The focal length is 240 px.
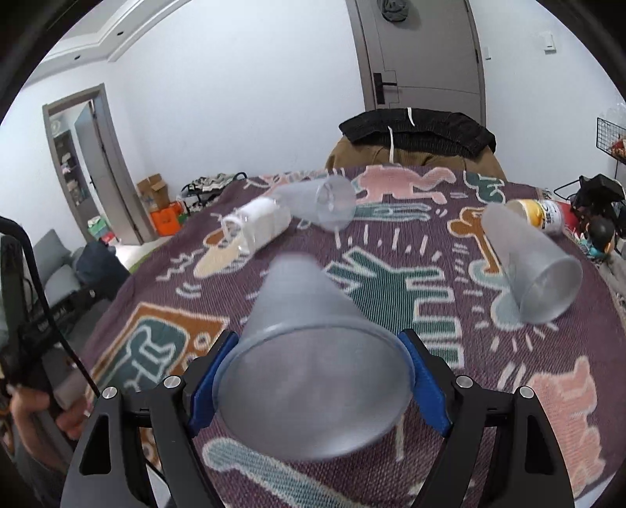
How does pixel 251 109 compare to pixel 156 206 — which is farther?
pixel 156 206

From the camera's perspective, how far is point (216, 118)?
1602 mm

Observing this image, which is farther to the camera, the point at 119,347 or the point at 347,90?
the point at 347,90

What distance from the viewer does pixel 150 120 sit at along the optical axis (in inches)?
65.12

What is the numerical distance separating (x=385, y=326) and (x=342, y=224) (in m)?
0.196

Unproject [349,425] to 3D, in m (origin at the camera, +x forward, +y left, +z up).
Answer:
(0.089, -0.015, -0.069)

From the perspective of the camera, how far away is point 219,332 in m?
0.249

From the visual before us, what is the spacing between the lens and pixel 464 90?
3.541ft

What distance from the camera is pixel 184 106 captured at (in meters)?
1.550

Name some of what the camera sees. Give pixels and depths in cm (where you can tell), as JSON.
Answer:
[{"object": "frosted cup", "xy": [309, 367]}, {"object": "desk", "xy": [486, 355], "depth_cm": 17.1}]

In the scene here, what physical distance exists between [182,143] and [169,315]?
223.5 centimetres

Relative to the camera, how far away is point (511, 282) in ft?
0.685

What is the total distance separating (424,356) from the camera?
8.5 cm

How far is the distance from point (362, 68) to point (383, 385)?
70.83 inches

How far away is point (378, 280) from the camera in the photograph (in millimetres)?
275

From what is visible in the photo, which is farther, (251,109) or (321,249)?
(251,109)

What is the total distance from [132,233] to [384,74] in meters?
3.090

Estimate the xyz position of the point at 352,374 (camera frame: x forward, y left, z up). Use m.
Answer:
(0.085, -0.014, -0.040)
